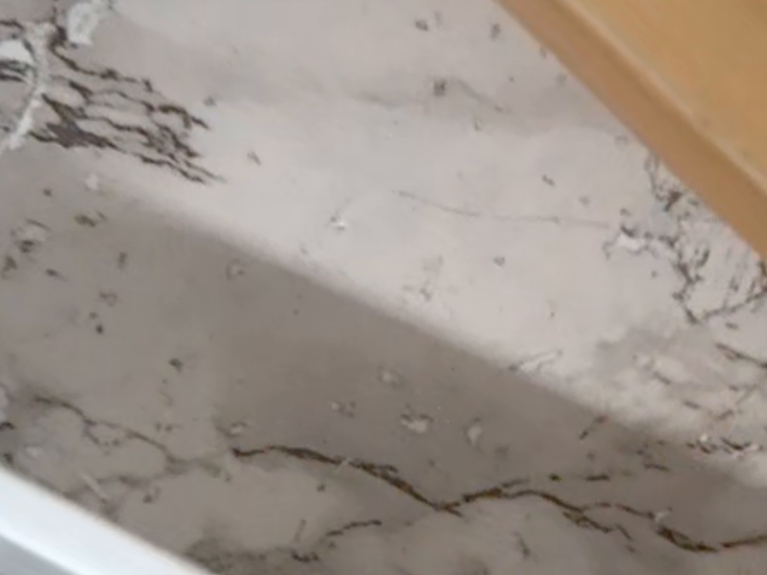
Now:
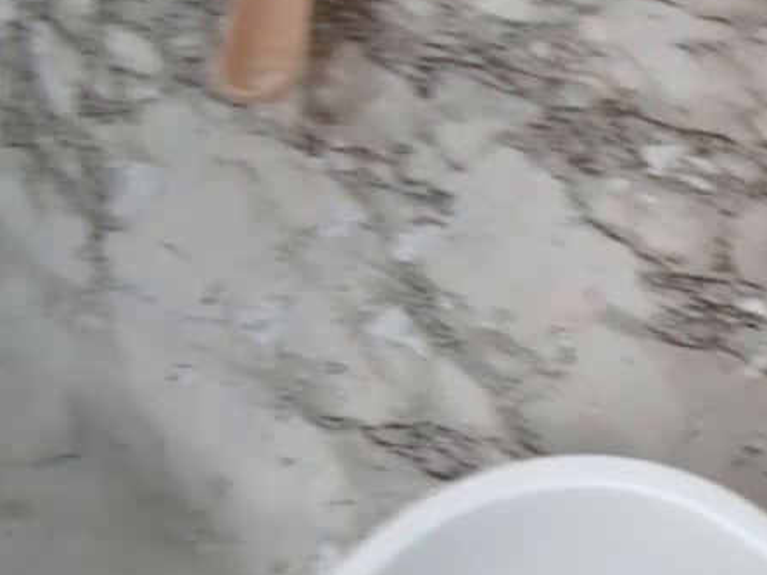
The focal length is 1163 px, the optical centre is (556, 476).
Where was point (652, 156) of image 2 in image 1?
out of view
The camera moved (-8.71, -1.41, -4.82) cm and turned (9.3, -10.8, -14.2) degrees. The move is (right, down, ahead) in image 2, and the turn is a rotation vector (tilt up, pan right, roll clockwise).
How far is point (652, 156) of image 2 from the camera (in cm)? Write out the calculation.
Match in image 1: out of view, so can't triangulate
Depth by eye ~ 29.7 cm
